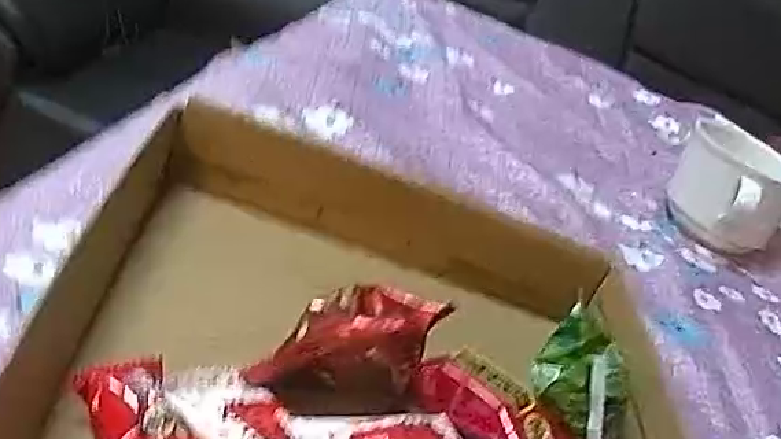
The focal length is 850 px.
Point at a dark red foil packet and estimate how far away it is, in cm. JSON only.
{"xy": [360, 339], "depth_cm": 25.6}
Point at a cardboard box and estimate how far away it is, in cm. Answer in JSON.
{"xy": [231, 222], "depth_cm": 33.6}
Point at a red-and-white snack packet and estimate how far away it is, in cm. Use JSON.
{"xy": [238, 420], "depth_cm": 22.8}
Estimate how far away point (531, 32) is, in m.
1.481
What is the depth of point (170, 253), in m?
0.308
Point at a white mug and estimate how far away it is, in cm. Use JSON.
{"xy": [733, 185], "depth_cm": 47.9}
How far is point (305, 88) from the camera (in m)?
0.481
